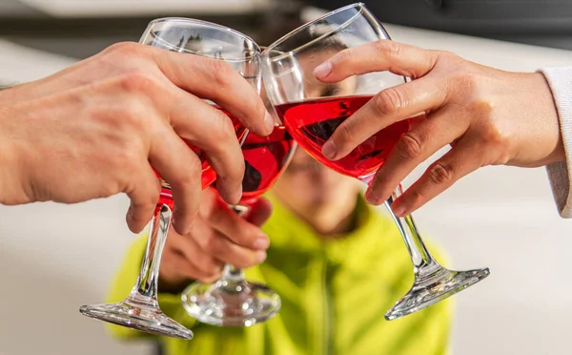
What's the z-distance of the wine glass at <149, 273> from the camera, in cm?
60.6 cm
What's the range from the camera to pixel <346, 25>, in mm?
578 mm
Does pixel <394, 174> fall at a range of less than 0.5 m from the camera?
no
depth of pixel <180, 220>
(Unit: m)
0.577 m
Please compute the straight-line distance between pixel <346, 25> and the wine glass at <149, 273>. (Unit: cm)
19.2 cm
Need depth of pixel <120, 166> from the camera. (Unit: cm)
53.1 cm
